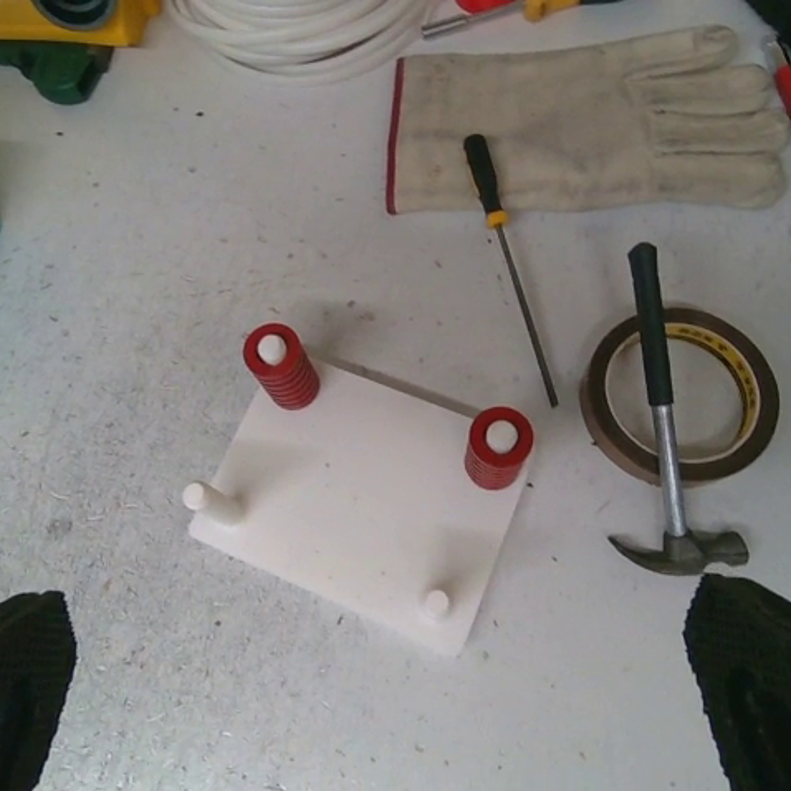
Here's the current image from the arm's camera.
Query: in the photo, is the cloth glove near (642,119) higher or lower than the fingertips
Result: higher
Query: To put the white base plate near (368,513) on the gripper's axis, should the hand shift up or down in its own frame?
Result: down
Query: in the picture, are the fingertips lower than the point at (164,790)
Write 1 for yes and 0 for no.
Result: 0
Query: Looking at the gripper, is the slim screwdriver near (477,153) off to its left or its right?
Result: right
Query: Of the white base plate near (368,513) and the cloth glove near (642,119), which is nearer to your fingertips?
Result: the white base plate
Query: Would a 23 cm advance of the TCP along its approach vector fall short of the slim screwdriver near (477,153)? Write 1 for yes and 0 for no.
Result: 1
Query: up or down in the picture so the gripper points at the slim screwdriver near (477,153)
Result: up
